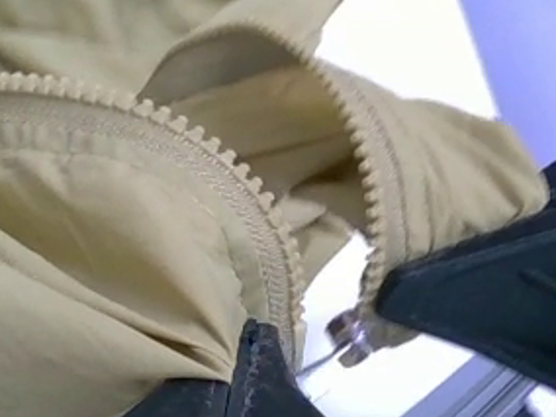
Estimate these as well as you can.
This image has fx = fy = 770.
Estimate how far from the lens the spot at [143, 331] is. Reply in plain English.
The depth is 0.125 m.
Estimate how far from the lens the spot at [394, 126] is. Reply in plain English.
The depth is 0.177 m.
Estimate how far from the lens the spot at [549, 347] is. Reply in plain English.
The depth is 0.197 m.
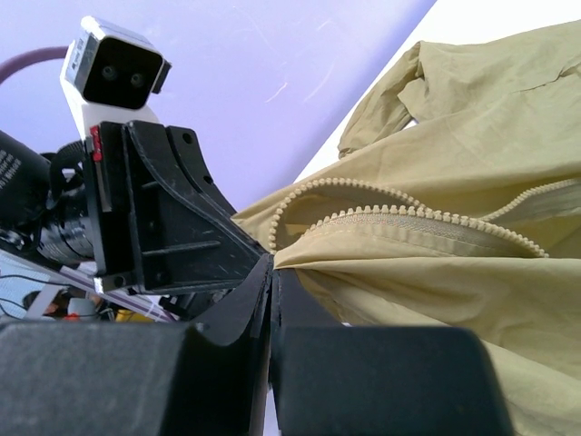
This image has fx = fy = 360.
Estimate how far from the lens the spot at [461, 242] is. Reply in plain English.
The depth is 0.153 m.
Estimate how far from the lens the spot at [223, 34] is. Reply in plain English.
The depth is 0.663 m.
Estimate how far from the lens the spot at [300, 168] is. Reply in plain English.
The depth is 0.805 m.
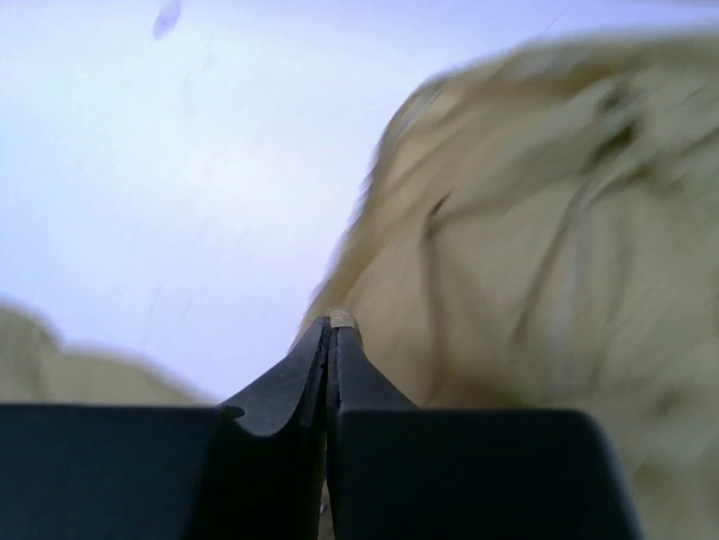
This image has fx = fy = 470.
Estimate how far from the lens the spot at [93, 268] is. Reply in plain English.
The depth is 0.369 m.
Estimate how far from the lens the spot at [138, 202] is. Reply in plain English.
The depth is 0.359 m.
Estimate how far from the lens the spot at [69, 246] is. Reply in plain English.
The depth is 0.385 m.
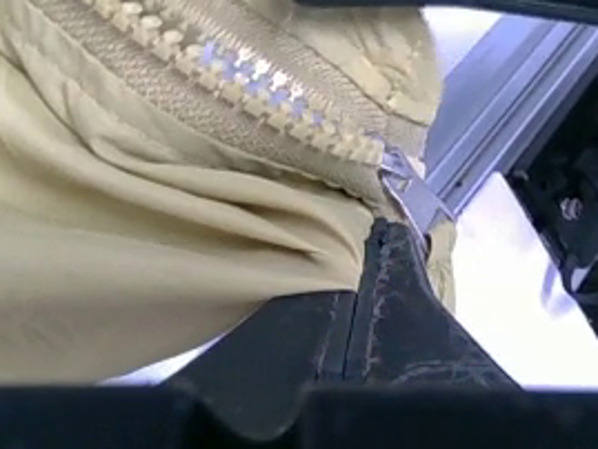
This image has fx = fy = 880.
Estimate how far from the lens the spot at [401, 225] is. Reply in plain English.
The depth is 0.140 m.
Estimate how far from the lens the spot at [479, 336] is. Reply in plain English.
The depth is 0.407 m.
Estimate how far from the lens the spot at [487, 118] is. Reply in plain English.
The depth is 0.417 m.
